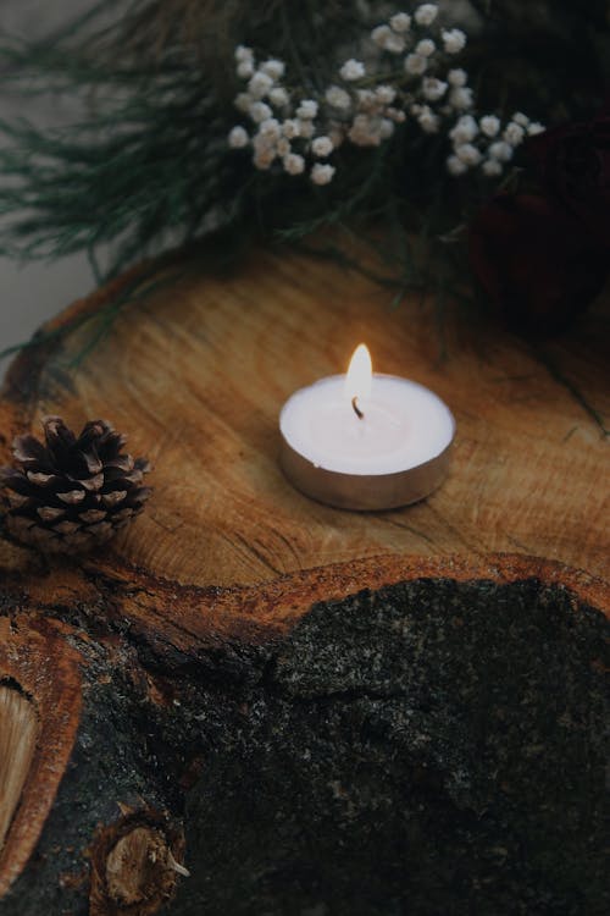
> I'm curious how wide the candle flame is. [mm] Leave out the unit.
6
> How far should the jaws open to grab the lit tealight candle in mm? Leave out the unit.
38
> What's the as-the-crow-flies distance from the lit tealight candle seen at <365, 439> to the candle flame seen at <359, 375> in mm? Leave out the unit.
15
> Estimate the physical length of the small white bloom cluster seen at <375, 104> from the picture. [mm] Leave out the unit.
75
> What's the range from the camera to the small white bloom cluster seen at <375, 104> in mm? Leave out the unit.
429
